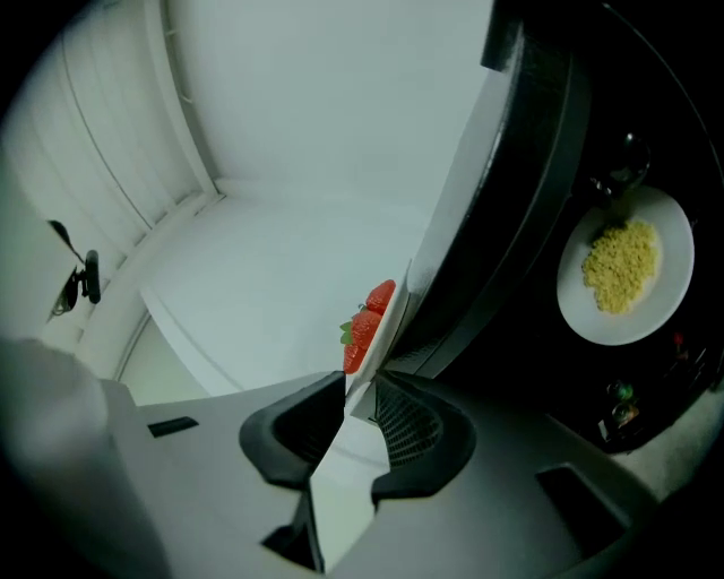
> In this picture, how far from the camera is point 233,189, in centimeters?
That's 106.5 centimeters.
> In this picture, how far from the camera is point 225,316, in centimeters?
That's 63.6 centimeters.
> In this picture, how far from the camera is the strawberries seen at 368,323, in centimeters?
That's 14.2 centimeters.
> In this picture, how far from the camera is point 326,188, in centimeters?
That's 81.0 centimeters.
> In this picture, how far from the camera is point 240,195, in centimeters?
That's 108.4 centimeters.
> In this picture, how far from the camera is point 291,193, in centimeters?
That's 91.4 centimeters.
